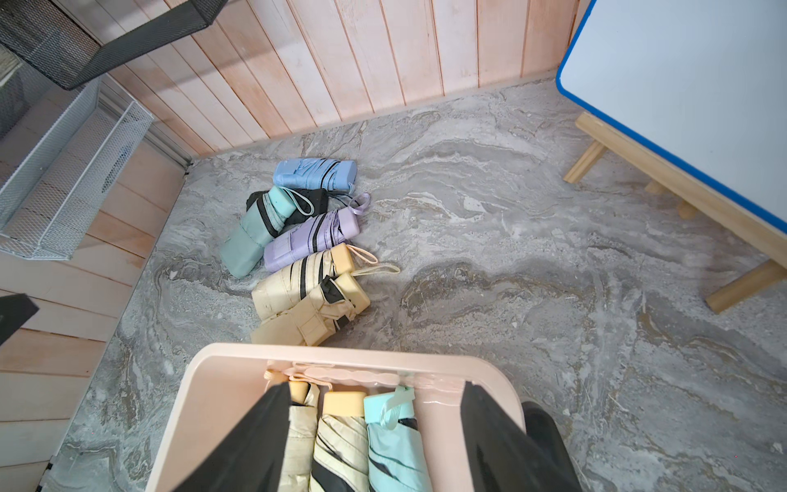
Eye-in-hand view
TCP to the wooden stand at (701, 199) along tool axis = 16.7 cm
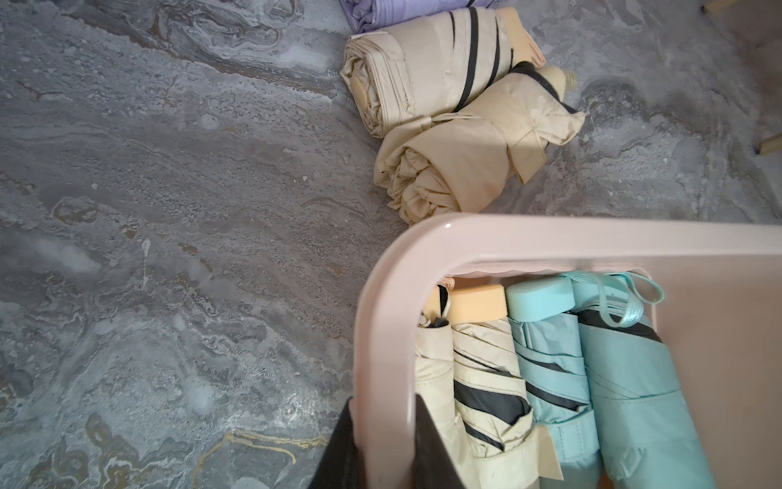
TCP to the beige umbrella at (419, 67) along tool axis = 15.0 cm
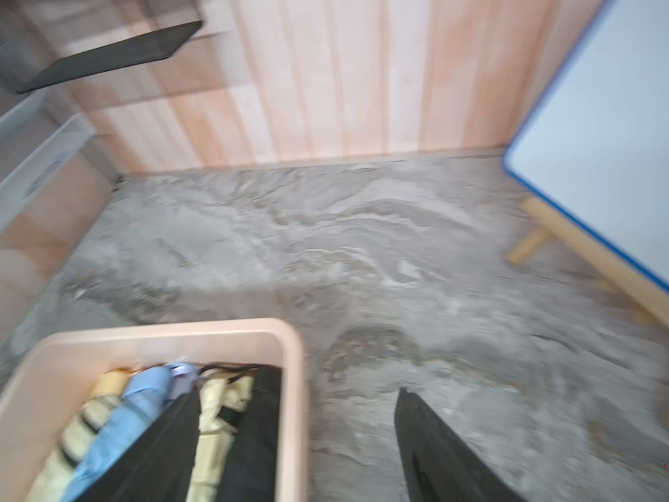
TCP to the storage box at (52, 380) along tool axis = 15.7 cm
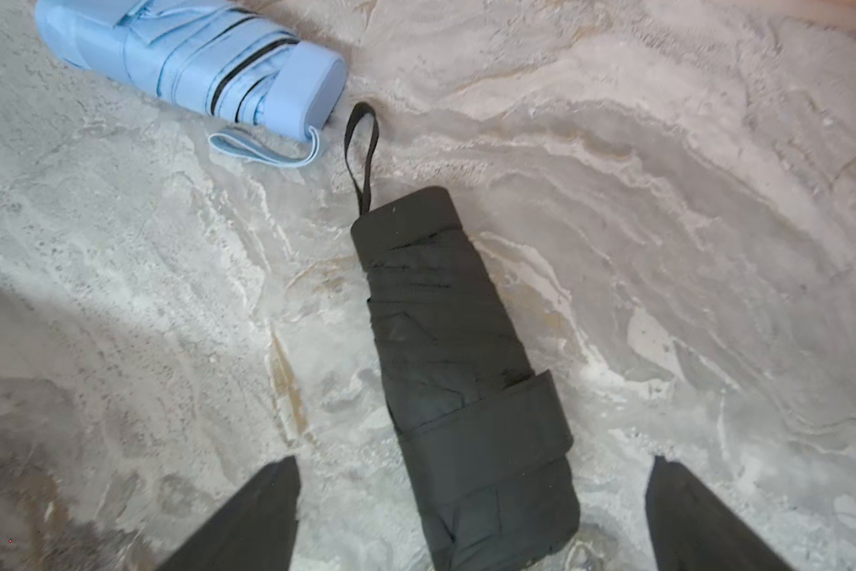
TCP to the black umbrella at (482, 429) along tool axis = 7.0 cm
